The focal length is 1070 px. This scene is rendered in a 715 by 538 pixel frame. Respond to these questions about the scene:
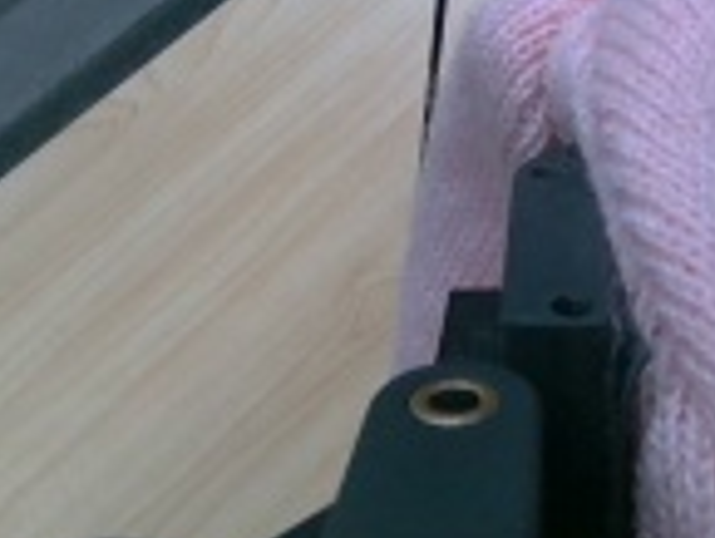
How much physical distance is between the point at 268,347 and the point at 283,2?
0.18m

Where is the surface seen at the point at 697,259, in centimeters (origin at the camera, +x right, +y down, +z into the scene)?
(2.8, -0.1, 8.4)

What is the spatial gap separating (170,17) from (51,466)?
45.56 inches

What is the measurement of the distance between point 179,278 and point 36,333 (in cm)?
5.7

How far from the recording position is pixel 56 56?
150.5cm

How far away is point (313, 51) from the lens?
46.9cm

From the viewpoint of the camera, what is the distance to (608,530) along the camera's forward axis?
0.08 meters

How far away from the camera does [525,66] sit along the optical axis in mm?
103

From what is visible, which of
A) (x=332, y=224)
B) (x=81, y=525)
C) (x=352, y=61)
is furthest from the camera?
(x=352, y=61)

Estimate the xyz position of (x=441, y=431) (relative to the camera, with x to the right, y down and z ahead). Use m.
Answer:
(0.006, 0.010, 0.070)

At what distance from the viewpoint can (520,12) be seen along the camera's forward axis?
10.4 centimetres

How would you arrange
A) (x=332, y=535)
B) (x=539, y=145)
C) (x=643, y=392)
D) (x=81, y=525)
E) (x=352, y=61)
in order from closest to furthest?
(x=332, y=535) → (x=643, y=392) → (x=539, y=145) → (x=81, y=525) → (x=352, y=61)

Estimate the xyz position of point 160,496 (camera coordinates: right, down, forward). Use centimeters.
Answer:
(-6.2, 7.3, 37.6)

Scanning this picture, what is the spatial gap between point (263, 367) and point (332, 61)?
0.470 ft

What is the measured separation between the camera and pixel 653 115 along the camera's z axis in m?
0.09

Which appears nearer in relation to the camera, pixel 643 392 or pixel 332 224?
pixel 643 392

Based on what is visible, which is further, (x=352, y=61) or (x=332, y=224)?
(x=352, y=61)

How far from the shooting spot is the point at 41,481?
39.6cm

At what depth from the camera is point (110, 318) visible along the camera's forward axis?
0.43 metres

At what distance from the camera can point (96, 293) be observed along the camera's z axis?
0.43 metres

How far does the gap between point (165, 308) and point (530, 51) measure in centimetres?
32.8

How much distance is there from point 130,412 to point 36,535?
47 mm
